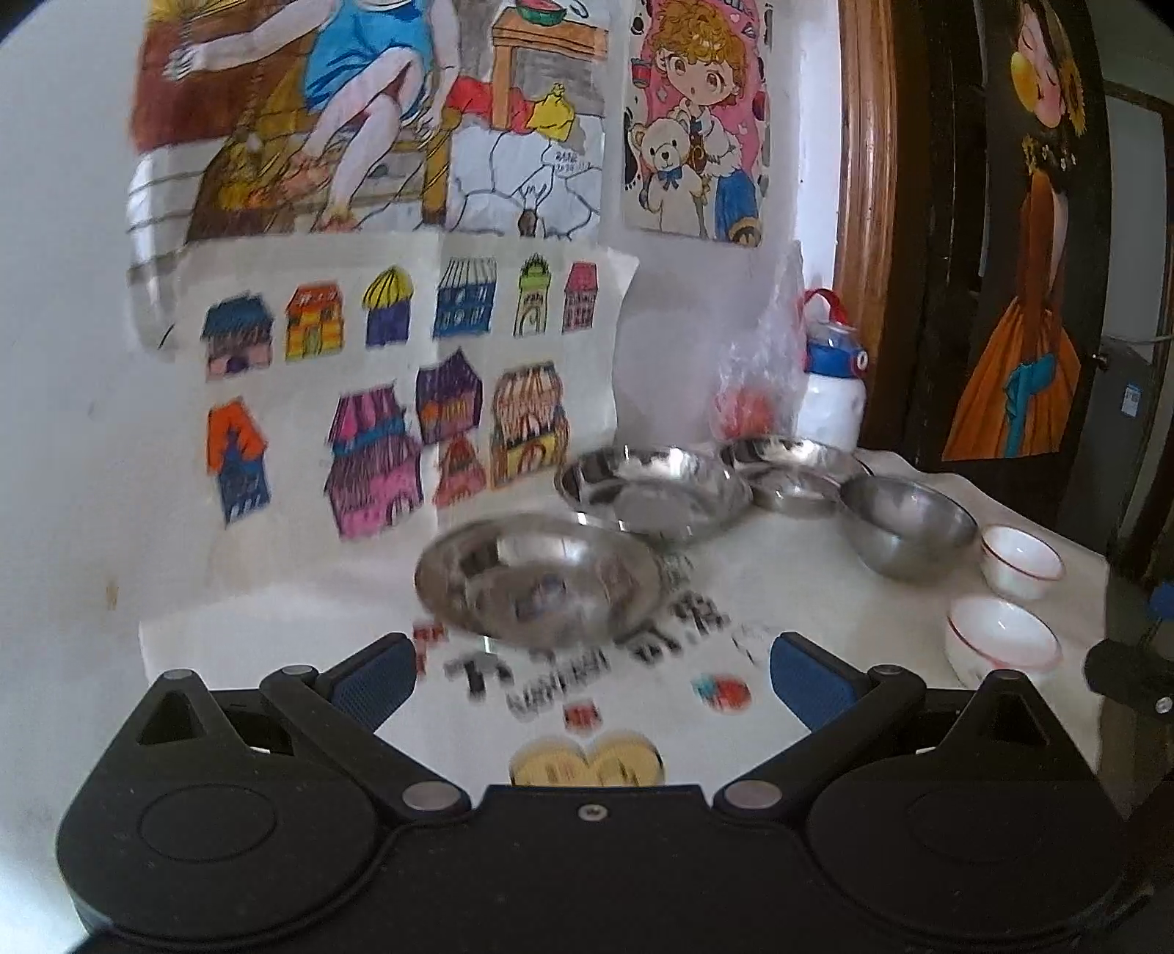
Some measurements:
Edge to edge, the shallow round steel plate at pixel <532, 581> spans 6.4 inches.
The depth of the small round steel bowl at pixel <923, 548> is 14.0 inches.
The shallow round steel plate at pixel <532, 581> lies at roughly 14.7 inches from the camera.
